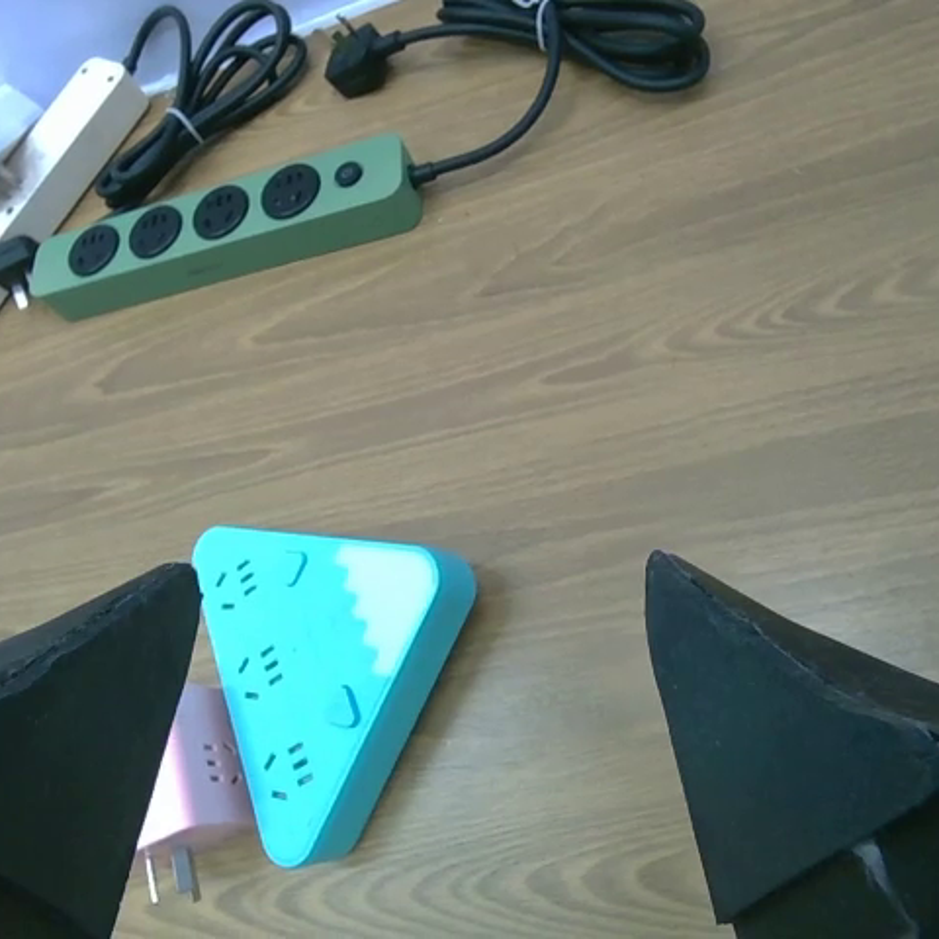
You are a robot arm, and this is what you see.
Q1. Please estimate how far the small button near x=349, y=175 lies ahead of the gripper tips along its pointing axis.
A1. about 307 mm

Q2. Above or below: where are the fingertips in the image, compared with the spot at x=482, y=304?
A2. below

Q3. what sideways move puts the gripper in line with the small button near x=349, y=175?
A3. left by 45 mm

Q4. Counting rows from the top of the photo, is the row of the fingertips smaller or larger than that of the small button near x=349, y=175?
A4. larger

